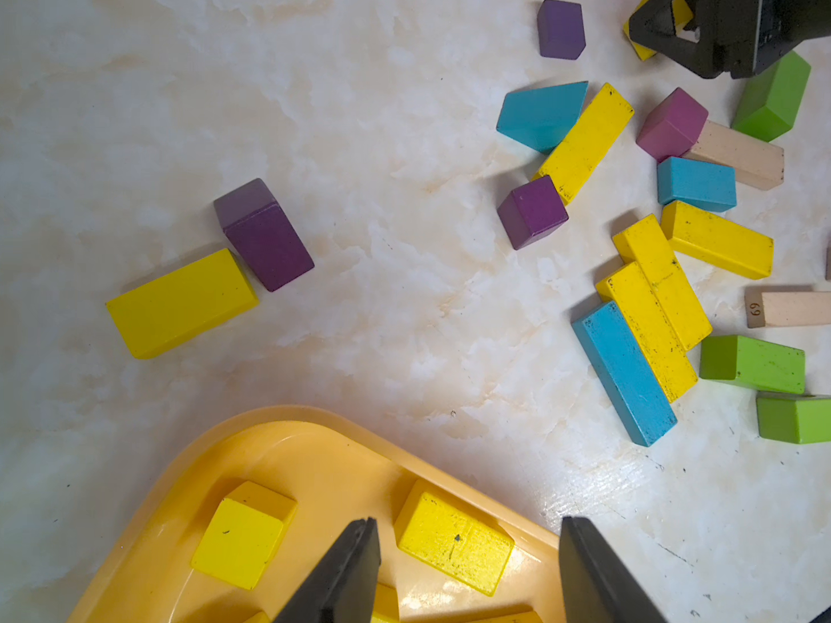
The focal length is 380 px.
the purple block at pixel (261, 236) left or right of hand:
left
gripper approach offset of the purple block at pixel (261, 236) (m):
0.135
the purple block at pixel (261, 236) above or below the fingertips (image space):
above
